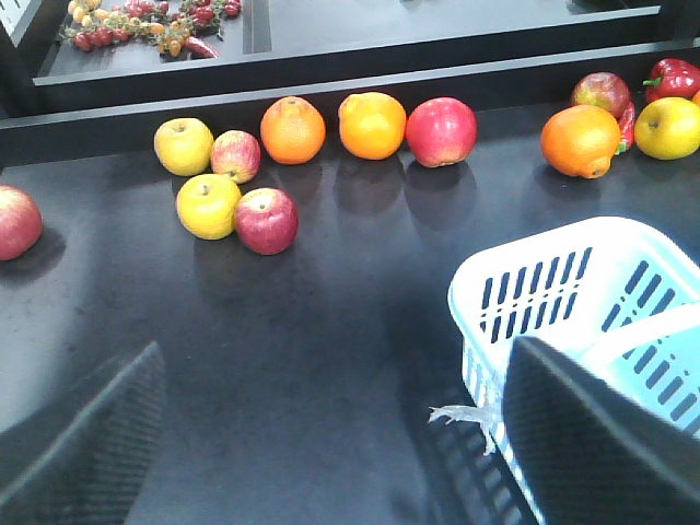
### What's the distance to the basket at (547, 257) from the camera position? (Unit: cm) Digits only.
46.7

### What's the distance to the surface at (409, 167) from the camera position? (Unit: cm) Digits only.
76.1

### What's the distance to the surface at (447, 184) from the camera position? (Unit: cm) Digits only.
73.3

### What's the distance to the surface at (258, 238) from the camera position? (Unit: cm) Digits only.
63.0

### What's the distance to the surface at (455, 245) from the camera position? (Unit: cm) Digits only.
65.9

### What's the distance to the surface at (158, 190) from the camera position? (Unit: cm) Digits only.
76.2

